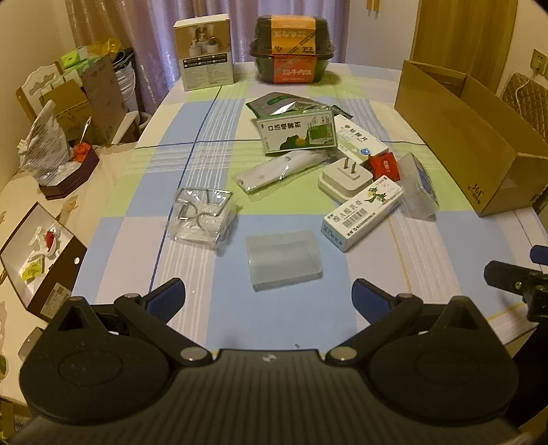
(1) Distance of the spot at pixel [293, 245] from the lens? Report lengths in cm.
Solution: Roughly 29.3 cm
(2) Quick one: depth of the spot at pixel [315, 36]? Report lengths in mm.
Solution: Roughly 465 mm
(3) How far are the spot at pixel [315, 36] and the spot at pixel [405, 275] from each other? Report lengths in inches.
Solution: Roughly 20.4 in
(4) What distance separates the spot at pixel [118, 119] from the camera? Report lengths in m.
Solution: Roughly 1.108 m
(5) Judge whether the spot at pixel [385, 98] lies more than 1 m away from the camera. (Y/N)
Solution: N
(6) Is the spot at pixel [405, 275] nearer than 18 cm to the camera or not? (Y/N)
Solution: N
